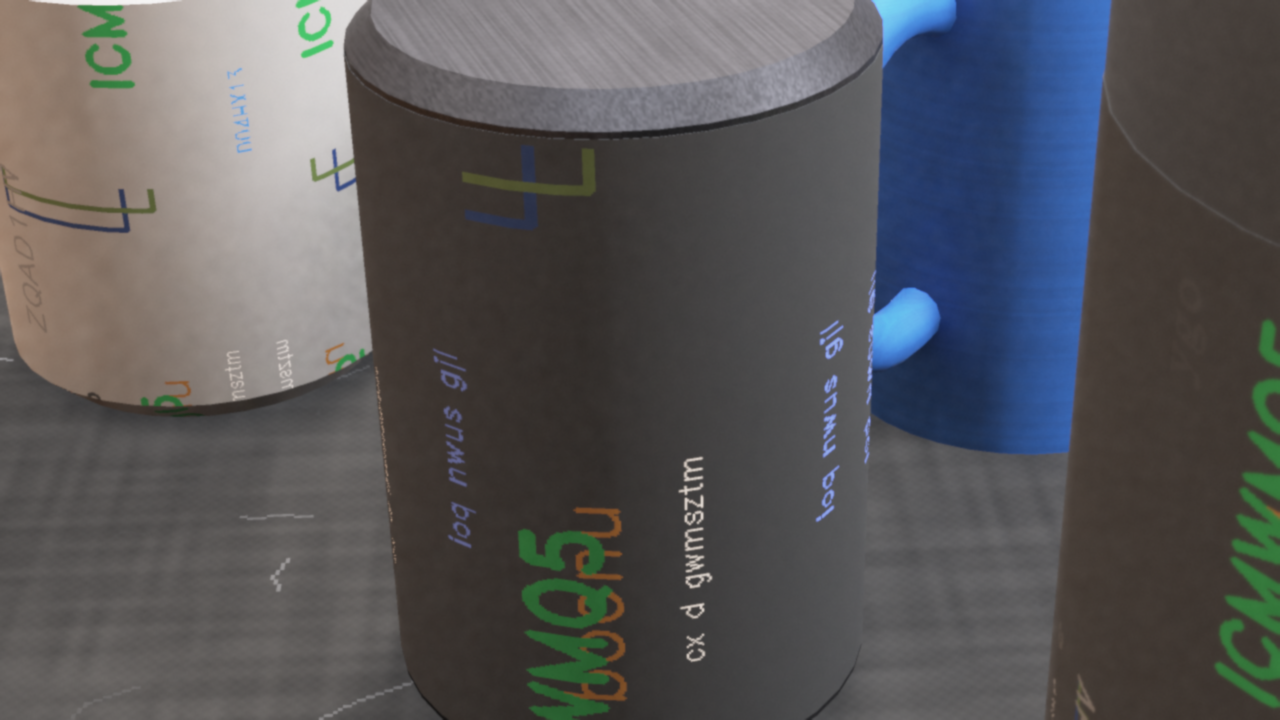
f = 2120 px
Along the camera's viewing axis, the spot at pixel (x=813, y=311) is 0.284 m out.
In this image, the depth of the spot at pixel (x=912, y=82) is roughly 0.366 m.
Relative to the camera, the spot at pixel (x=919, y=193) sits at a depth of 0.374 m.
The spot at pixel (x=927, y=254) lies at roughly 0.379 m from the camera.
The spot at pixel (x=145, y=525) is at a depth of 0.377 m.
In the real scene, the spot at pixel (x=1097, y=316) and the spot at pixel (x=813, y=311) are separated by 0.128 m, point to point.
